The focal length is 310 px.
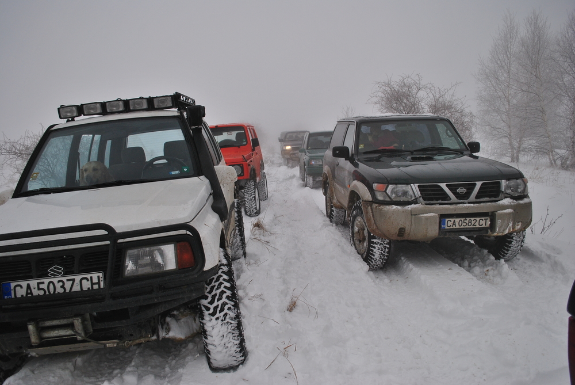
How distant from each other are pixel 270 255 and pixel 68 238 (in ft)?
8.83

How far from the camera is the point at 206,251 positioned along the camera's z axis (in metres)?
1.88

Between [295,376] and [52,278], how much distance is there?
5.32ft

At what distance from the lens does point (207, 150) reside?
2713 mm

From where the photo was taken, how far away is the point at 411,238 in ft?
10.5

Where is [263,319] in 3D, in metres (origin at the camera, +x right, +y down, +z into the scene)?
(-0.21, 1.11, 2.69)

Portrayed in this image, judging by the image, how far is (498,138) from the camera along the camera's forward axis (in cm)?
1574

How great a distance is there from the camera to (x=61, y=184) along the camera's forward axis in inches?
101

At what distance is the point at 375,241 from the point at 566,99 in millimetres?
15004

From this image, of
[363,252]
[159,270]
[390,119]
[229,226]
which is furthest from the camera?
[390,119]

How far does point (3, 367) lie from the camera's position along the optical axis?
2.05m

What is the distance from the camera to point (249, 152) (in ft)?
23.1

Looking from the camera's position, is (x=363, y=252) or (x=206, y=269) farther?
(x=363, y=252)

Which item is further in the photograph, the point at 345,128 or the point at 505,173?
the point at 345,128

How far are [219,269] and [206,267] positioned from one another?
13.8 inches

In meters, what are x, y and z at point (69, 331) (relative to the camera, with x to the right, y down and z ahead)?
(-1.24, 0.79, 1.75)

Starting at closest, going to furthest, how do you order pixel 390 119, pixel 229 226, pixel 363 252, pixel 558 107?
pixel 229 226 < pixel 363 252 < pixel 390 119 < pixel 558 107

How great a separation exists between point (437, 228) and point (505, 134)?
1623 centimetres

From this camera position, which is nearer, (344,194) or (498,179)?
(498,179)

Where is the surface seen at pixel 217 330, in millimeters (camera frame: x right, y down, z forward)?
(-462, 909, 2023)

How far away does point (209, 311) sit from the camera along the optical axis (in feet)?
6.66

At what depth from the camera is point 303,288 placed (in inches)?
130

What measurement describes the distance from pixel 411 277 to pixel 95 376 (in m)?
3.02
